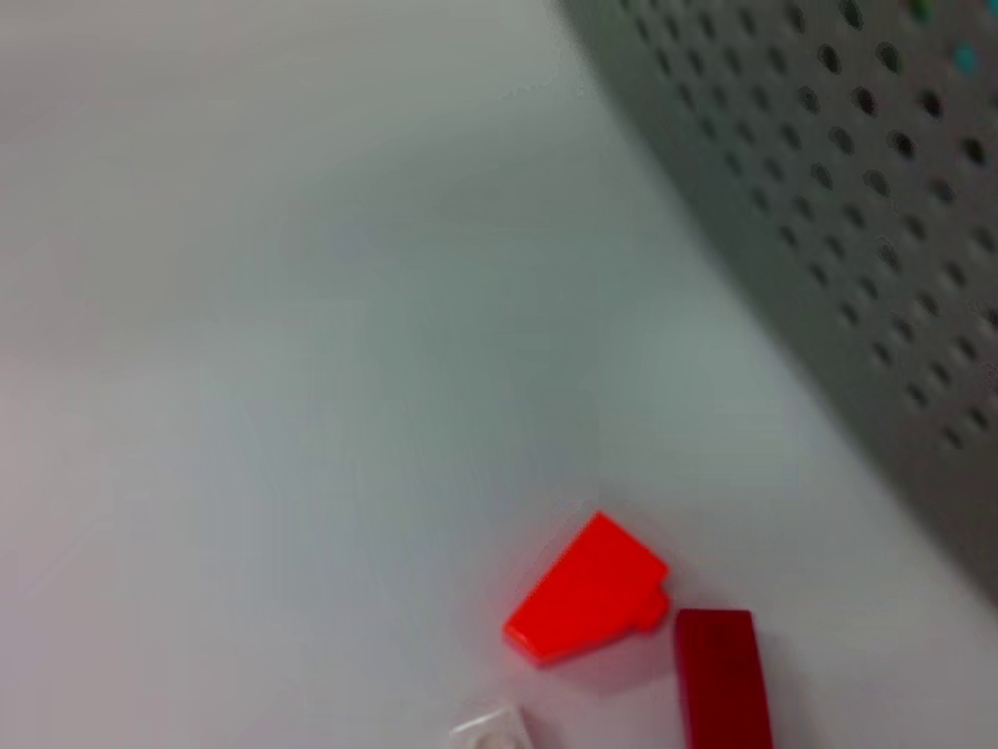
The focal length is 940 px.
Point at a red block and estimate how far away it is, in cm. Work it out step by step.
Location: (722, 685)
Edge pixels: (680, 685), (761, 674)
Apparent span = √((761 − 680)² + (685 − 674)²) = 82 px
Physical span ≈ 1.6 cm
Depth = focal length × physical span / apparent span = 940 × 1.6 / 82 = 18.3 cm
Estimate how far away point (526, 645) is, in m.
0.200
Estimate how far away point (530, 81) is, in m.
0.269
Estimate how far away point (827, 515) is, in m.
0.219
